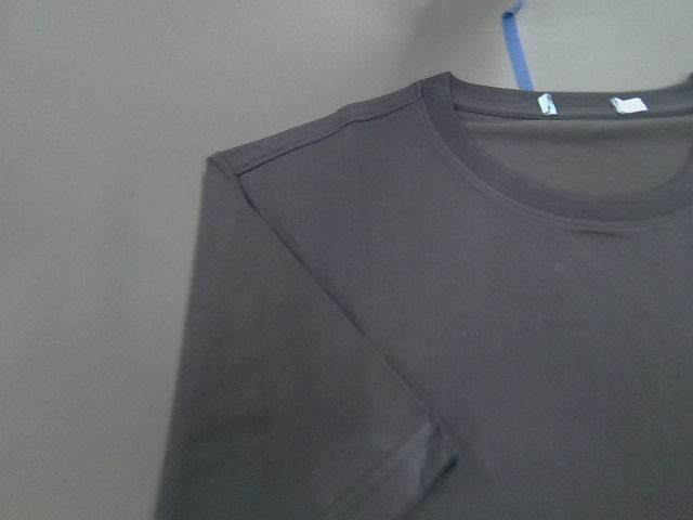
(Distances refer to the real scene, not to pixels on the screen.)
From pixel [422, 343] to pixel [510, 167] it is 4.9 inches.
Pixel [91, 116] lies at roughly 12.2 inches from the camera.
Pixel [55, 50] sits 13.0 inches from the camera.
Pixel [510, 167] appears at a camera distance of 12.0 inches.
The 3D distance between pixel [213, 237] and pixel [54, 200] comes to 3.7 inches.
